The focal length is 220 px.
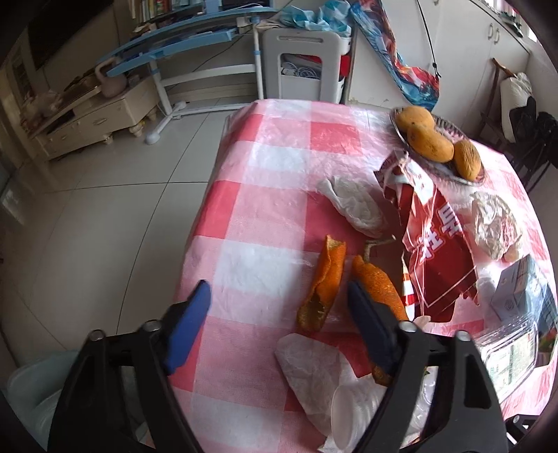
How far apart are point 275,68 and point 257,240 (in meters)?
0.988

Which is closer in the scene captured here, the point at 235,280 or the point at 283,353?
the point at 283,353

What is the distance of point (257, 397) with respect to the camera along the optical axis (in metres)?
0.096

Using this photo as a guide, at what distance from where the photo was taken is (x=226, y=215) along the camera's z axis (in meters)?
0.162

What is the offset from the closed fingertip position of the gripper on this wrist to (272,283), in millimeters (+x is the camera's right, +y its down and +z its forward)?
(-3, 2, 5)

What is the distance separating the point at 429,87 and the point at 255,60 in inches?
33.66

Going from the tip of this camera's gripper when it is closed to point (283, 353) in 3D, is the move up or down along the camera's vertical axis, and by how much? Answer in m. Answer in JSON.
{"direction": "down", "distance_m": 0.038}

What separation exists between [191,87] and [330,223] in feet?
4.637

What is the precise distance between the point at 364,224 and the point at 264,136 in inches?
5.44

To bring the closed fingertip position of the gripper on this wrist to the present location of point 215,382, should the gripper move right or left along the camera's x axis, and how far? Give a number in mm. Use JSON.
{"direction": "left", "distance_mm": 37}

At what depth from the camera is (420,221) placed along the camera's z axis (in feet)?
0.415

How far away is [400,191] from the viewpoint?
118 mm

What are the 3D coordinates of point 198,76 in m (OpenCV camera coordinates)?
(-0.411, -0.783, 0.865)

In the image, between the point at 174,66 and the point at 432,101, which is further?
the point at 174,66

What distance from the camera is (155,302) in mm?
534

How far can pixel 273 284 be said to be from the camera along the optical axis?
0.442 feet

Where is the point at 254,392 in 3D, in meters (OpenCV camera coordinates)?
(-0.014, 0.098, 0.098)

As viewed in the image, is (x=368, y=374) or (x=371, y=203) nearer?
(x=368, y=374)

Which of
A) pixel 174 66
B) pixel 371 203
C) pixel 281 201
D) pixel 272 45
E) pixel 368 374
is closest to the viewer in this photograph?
pixel 368 374

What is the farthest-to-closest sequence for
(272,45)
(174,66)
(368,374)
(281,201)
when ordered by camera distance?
(174,66)
(272,45)
(281,201)
(368,374)

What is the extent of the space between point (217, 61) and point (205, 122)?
38.9 cm

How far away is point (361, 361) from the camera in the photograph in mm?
106

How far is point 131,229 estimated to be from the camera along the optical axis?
674 mm

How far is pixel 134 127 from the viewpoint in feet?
3.116

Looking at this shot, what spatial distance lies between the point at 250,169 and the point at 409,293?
0.160m

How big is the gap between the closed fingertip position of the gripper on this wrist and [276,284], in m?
0.005

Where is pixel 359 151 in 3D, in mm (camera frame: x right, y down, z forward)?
(85, -77, 202)
